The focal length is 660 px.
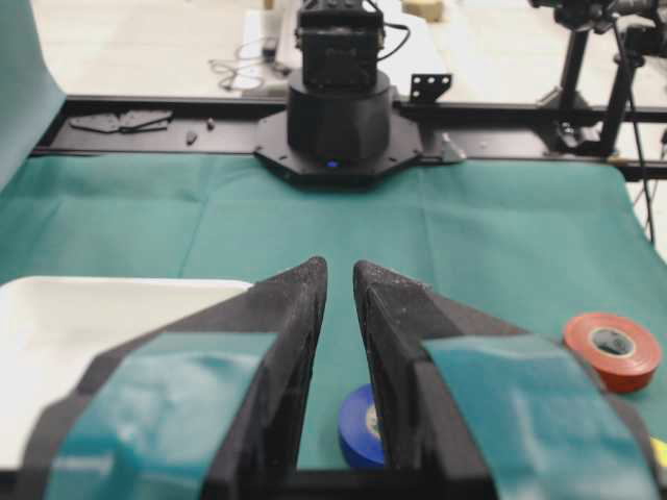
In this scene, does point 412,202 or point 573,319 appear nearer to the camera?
point 573,319

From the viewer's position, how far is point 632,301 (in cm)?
61.2

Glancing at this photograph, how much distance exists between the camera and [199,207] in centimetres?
74.0

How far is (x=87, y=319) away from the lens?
22.15 inches

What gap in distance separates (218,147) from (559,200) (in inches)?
16.91

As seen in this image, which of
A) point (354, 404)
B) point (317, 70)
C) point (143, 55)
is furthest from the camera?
point (143, 55)

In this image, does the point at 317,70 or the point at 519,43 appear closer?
the point at 317,70

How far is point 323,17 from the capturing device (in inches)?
27.77

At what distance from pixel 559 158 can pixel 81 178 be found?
0.598 m

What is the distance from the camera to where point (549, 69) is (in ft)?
6.031

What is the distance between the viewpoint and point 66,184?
2.545ft

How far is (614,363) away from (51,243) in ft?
1.757

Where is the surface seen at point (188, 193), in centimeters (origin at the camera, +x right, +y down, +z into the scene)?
(-15.4, -6.1, 76.7)

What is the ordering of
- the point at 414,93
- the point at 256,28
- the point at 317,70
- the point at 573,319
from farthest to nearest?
1. the point at 256,28
2. the point at 414,93
3. the point at 317,70
4. the point at 573,319

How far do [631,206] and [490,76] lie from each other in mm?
1100

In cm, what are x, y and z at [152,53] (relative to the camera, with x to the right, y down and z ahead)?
(-47.0, -53.6, 184.4)

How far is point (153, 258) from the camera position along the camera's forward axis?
65.4 cm

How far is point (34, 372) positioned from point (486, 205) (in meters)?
0.500

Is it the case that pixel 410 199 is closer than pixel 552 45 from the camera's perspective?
Yes

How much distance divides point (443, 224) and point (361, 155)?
147 millimetres

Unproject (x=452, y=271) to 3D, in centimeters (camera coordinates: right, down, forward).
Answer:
(12.8, 2.5, 64.8)

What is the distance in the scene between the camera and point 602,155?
86.4 cm

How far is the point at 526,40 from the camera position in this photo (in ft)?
6.775
